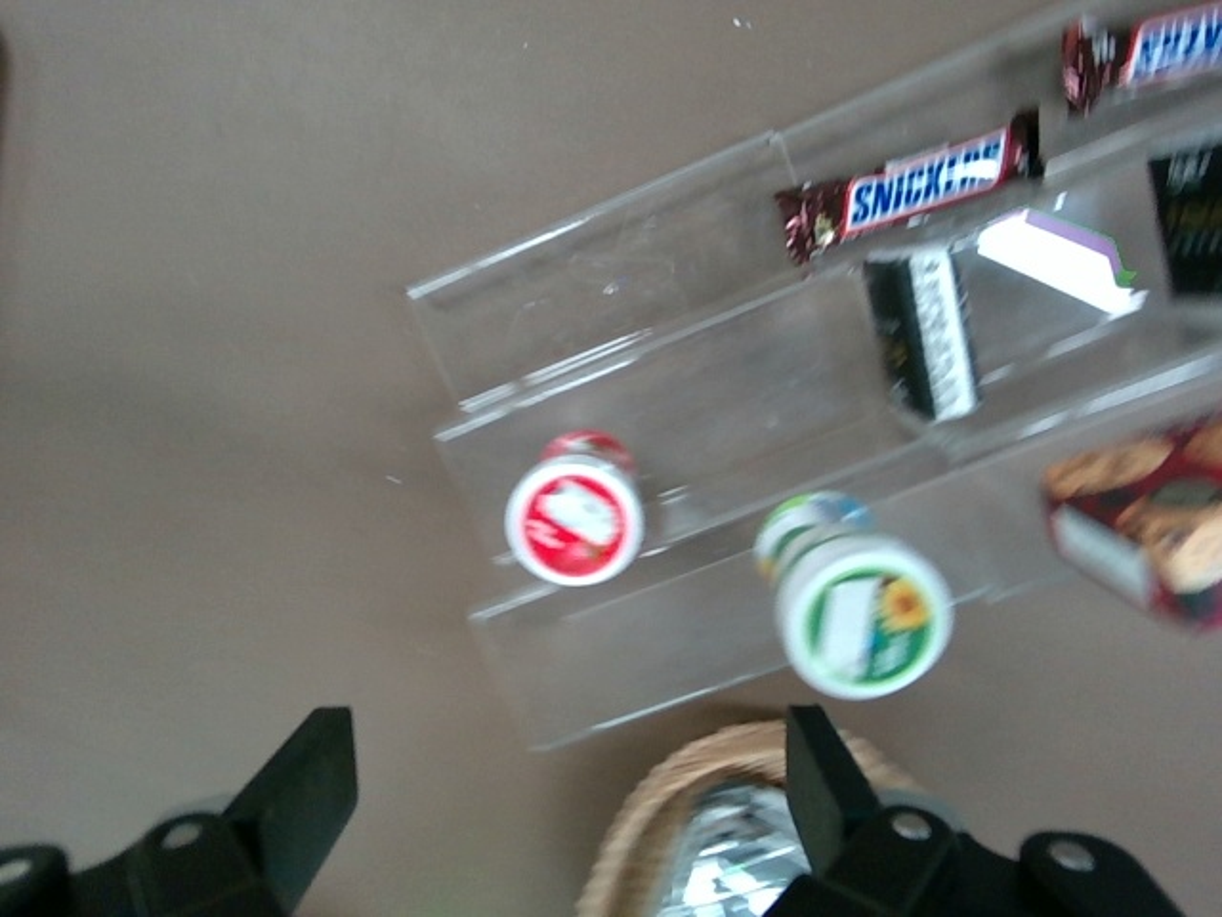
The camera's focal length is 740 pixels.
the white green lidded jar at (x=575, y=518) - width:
57 mm.
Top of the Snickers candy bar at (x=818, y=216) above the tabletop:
52 mm.
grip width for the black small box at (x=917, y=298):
39 mm.
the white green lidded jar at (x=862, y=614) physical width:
55 mm.
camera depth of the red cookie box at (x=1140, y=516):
263 mm.
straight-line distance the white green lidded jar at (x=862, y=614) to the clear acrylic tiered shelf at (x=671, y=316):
260 mm.
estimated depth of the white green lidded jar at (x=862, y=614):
247 mm.
